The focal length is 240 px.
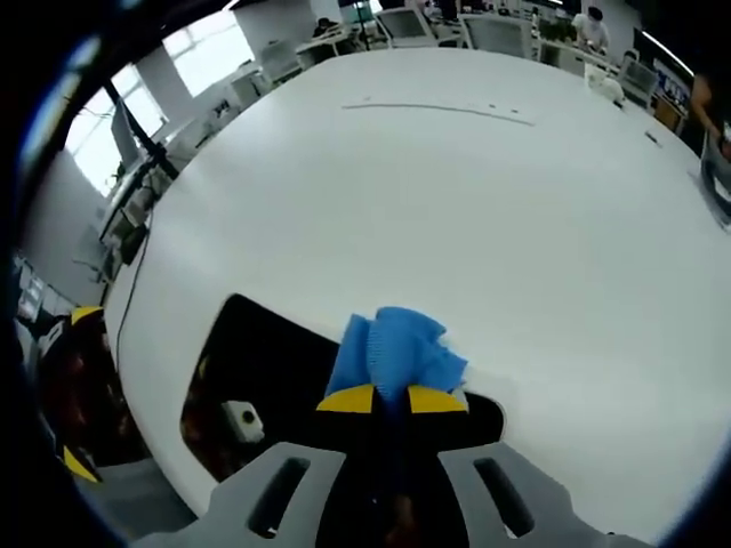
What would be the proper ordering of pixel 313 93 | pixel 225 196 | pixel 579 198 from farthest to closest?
pixel 313 93, pixel 225 196, pixel 579 198

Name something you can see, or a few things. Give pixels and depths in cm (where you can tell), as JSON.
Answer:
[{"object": "large white table", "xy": [457, 206], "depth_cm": 18.1}, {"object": "mirror", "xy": [263, 377]}, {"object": "cloth", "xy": [396, 351], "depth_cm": 11.1}]

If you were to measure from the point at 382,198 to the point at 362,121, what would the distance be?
6.65 inches

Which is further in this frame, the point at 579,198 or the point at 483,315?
the point at 579,198

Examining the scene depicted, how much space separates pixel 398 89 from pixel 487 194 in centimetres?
30.3

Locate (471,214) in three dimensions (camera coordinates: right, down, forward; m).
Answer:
(0.071, -0.052, 0.175)

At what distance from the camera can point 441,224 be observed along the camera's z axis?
17.6cm

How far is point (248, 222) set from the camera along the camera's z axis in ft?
0.750

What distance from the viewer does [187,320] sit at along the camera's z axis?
7.44 inches

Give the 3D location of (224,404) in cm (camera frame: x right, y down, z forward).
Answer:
(-12.0, 9.7, 13.9)

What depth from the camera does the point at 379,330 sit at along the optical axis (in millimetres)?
118

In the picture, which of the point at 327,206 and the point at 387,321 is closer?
the point at 387,321

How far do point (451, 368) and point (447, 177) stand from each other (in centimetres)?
16.2

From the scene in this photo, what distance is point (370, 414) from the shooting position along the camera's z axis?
3.04 inches

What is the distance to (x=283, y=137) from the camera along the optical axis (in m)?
0.313

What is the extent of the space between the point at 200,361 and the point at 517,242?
27.9cm

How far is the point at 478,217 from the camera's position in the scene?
0.172 meters

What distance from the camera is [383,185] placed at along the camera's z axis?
8.16 inches
